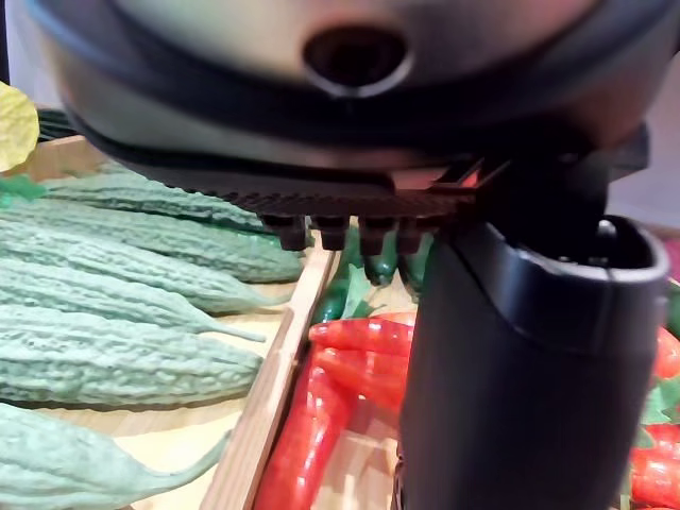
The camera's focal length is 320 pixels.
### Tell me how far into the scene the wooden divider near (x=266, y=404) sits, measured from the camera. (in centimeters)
15.5 centimeters.

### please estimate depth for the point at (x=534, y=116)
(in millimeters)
44 millimeters.

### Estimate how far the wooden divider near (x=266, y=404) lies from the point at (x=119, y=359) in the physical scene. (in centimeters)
7.6 centimeters.

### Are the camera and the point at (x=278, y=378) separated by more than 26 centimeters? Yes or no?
No.

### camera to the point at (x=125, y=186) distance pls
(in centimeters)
29.6 centimeters.

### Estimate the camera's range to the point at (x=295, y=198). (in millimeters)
71 millimeters.

